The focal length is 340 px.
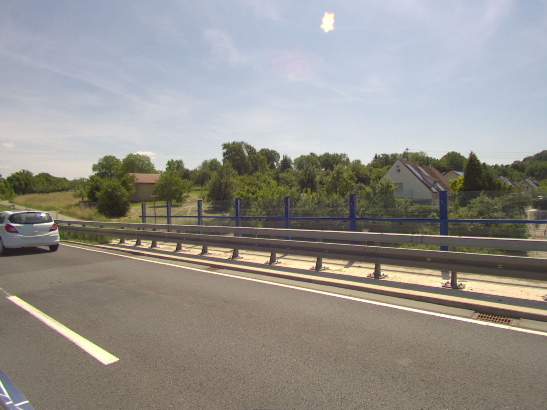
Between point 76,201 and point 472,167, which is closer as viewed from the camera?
point 472,167

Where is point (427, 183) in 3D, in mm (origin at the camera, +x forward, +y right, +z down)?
(48568, 21683, -2863)

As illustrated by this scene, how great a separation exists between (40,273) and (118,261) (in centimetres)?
230

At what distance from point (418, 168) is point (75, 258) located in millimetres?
52645

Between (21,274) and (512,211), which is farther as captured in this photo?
(512,211)

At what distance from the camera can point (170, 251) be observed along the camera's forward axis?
39.2 feet

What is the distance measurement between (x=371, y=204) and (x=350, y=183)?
3.01 metres

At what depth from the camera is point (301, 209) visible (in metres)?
31.8

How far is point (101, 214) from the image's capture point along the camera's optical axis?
46.9 meters

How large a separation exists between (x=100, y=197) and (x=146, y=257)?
5003 cm

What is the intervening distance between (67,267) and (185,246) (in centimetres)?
345

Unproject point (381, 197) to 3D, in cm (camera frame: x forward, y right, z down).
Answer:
(3662, 1143, -80)

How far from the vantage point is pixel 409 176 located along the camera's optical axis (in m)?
46.7

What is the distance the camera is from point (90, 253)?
13111 mm

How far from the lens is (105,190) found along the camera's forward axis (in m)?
47.9

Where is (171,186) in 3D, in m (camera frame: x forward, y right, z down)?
(65.67, -19.88, -3.44)

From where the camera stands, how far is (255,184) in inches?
2723

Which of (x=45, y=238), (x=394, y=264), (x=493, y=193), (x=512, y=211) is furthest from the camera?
(x=493, y=193)

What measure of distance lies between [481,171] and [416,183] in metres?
11.8

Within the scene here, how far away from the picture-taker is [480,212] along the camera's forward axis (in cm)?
3979

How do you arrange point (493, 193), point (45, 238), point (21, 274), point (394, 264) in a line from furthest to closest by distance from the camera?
1. point (493, 193)
2. point (45, 238)
3. point (21, 274)
4. point (394, 264)

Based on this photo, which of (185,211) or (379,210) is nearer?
(379,210)

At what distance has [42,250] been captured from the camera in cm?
986
